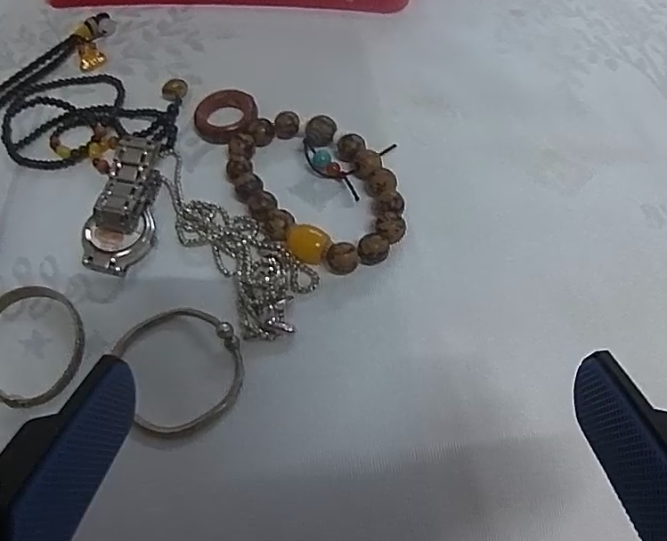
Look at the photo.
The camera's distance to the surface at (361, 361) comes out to 18.0cm.
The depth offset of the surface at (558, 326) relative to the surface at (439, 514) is 3.0cm.
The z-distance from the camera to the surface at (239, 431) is 16.9cm.
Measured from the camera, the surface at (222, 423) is 17.0cm away.
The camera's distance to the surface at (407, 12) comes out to 28.4cm.
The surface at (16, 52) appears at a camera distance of 27.9cm.
